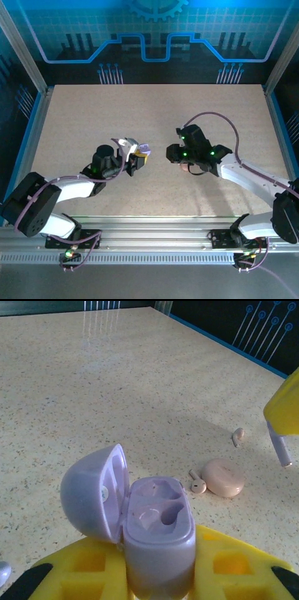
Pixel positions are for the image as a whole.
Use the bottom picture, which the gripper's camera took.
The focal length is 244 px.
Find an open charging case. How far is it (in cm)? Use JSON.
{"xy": [159, 553], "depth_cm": 5.9}
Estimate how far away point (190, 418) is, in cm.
36.5
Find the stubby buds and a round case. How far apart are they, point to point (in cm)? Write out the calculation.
Stubby buds: pixel (197, 484), depth: about 26.3 cm
Round case: pixel (224, 477), depth: about 26.5 cm
Gap across the image: about 3.0 cm
Depth gap = 26.5 - 26.3 = 0.2 cm
Straight-line distance = sqrt(gap across the image^2 + depth gap^2) = sqrt(3.0^2 + 0.2^2) = 3.0 cm
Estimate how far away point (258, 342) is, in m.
0.638
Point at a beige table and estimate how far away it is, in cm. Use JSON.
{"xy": [52, 375], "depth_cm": 35.4}
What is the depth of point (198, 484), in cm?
26.3
